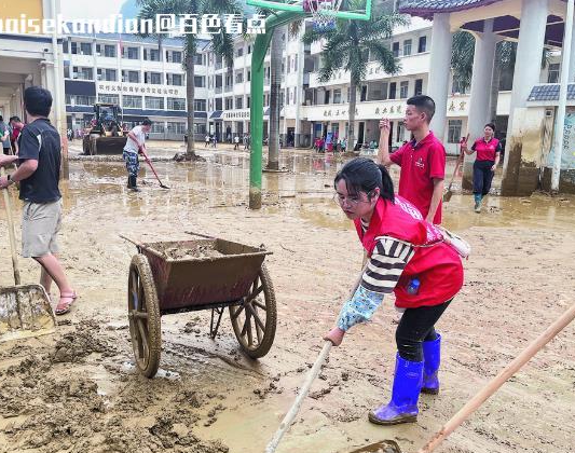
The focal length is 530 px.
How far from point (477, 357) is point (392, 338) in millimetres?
675

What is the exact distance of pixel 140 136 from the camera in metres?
11.9

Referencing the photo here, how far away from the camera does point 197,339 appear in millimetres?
4130

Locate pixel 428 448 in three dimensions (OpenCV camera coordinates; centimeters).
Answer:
(64, 100, 237)

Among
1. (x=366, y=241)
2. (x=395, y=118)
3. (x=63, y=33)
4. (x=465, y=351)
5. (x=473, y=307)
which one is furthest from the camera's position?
(x=395, y=118)

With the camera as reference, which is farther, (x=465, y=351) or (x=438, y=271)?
(x=465, y=351)

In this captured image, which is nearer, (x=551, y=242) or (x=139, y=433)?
(x=139, y=433)

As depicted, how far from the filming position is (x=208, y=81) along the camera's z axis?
218 feet

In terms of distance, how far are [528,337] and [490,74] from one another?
14323mm

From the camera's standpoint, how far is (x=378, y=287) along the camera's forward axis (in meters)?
2.47

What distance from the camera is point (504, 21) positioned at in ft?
55.5

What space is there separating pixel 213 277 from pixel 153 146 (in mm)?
42117

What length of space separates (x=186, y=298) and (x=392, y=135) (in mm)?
37819

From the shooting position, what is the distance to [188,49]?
24517 millimetres

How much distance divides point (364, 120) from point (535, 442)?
40.8 metres

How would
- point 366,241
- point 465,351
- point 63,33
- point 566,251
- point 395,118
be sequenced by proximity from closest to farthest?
point 366,241, point 465,351, point 566,251, point 63,33, point 395,118

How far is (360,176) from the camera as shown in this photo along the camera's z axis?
2436 millimetres

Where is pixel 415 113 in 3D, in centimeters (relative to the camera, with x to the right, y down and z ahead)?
(97, -85, 400)

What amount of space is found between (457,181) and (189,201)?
1096 cm

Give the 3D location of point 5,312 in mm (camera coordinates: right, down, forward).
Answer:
(-2158, 658, 4055)

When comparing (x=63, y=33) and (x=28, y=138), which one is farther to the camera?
(x=63, y=33)

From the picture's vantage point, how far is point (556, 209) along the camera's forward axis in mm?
11677

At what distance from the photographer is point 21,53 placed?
13.5m
